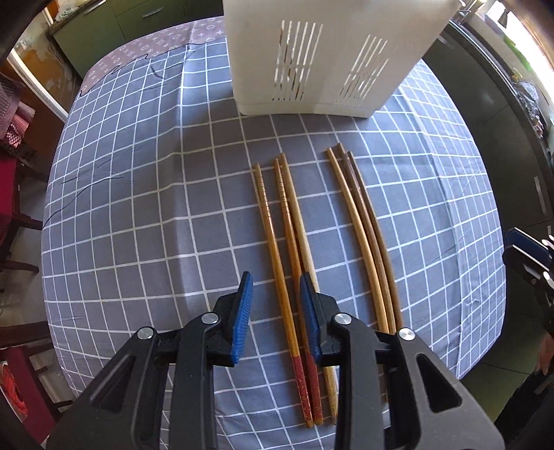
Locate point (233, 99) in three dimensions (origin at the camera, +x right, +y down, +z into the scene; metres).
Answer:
(-0.038, -0.116, 0.167)

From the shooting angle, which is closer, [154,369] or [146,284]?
[154,369]

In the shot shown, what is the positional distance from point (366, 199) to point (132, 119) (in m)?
0.231

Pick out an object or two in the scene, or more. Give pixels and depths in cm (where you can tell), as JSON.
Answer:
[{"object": "red chair", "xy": [10, 193]}, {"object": "white slotted utensil holder", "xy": [325, 52], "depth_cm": 9.7}]

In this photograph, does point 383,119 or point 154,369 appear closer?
point 154,369

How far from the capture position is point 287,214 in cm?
14.9

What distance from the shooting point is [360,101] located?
0.486 feet

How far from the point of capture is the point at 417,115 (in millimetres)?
187

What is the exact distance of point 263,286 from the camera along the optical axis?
141 millimetres

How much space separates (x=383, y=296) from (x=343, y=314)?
8.7 cm

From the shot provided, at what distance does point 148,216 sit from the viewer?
0.143 m

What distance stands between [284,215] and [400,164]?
123mm

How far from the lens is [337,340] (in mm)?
70

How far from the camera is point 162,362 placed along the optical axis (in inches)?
2.36

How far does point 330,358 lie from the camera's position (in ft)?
0.211

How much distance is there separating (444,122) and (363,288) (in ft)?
0.826

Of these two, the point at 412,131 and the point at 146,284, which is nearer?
the point at 146,284

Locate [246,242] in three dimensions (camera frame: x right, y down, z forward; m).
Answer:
(-0.020, 0.011, 0.146)
